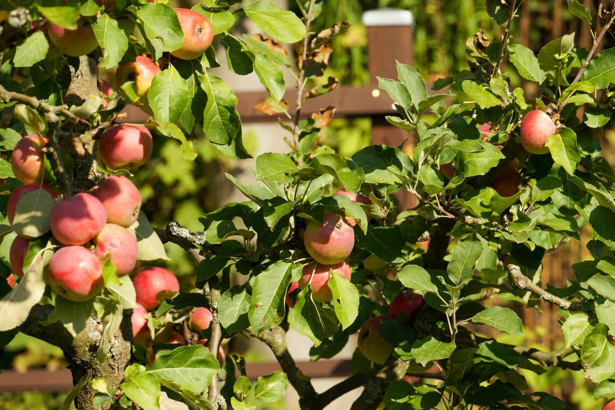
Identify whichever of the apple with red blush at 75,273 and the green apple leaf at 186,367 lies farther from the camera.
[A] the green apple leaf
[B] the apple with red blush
[A] the green apple leaf

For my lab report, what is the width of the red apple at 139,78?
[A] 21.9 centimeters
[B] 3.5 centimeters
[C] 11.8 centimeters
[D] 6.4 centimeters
[D] 6.4 centimeters

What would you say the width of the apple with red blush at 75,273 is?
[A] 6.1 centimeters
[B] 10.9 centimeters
[A] 6.1 centimeters

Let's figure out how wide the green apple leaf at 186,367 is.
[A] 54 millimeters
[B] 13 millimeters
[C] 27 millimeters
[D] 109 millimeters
[A] 54 millimeters

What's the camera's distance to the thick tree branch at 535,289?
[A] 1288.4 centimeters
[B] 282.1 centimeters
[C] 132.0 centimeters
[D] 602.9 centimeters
[C] 132.0 centimeters

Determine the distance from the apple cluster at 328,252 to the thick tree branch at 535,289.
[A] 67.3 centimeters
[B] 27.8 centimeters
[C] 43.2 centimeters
[B] 27.8 centimeters

